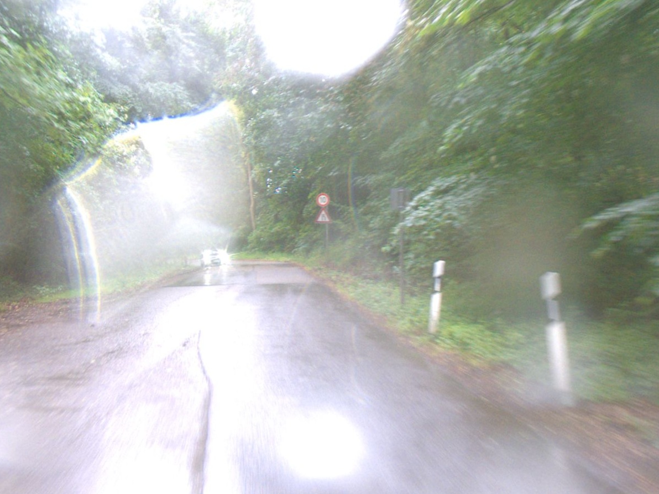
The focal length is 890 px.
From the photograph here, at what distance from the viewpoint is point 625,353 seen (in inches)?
390

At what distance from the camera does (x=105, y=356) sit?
11.9m

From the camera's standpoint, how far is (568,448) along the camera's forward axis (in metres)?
8.24

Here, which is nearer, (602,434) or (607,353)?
(602,434)

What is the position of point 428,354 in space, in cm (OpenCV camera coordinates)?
(133, 138, 1212)

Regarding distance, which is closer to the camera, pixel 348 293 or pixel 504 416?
pixel 504 416

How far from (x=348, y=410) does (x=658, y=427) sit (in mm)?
2632

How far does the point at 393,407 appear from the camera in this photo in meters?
8.22

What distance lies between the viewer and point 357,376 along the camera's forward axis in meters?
10.0

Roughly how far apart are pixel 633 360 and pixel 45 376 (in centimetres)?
665

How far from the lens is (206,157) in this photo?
72318 millimetres

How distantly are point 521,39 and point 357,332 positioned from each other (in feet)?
17.1

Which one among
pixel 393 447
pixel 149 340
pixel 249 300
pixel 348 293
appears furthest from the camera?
pixel 348 293

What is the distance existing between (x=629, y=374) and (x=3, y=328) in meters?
11.2

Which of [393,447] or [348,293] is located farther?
[348,293]

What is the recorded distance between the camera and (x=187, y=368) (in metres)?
10.6

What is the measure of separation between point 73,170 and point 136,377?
61.4 feet

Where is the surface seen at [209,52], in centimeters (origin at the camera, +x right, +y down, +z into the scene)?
(-884, -1364, 6536)

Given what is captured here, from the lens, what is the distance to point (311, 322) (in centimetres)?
1672

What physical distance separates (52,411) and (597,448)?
465cm

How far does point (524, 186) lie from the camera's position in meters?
18.3

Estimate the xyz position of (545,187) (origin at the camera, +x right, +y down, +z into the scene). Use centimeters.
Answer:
(374, -99, 1550)

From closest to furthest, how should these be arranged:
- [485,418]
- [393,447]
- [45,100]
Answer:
[393,447]
[485,418]
[45,100]
